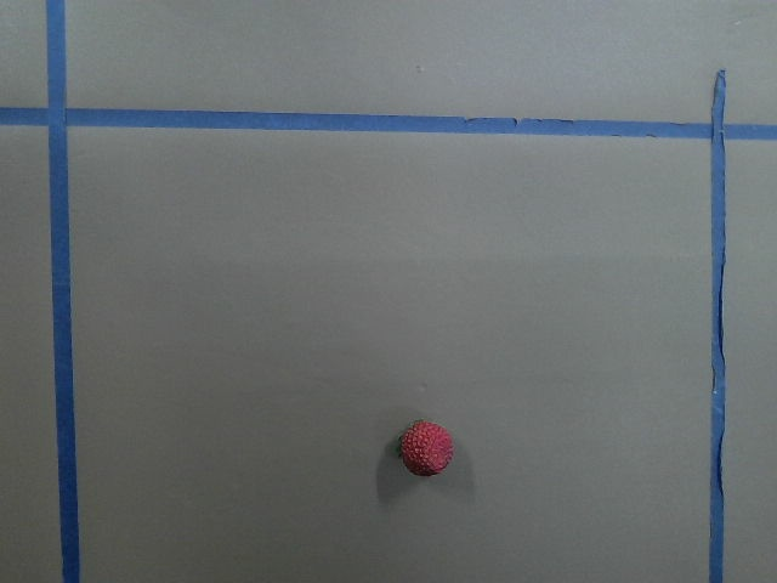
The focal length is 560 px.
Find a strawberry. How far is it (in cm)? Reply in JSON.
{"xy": [425, 443], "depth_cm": 31.6}
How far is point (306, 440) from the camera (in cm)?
33.4
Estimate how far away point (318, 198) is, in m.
0.332
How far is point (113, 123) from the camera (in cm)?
31.7
